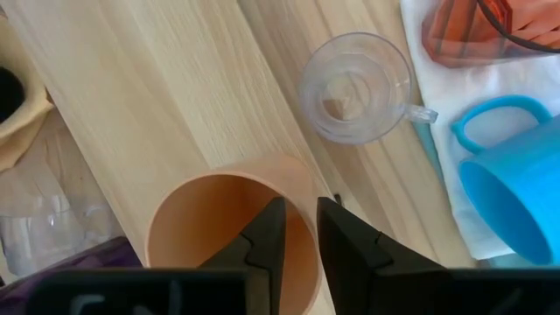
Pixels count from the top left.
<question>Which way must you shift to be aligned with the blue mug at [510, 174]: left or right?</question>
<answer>Should be right.</answer>
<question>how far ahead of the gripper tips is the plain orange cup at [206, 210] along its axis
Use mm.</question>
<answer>34 millimeters more.</answer>
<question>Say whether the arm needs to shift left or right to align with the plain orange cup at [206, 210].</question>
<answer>That's left.</answer>
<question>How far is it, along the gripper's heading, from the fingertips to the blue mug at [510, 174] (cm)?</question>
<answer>Something like 7 centimeters.</answer>
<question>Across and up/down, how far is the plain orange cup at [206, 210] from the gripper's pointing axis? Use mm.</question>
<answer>It's 48 millimeters left and 22 millimeters down.</answer>
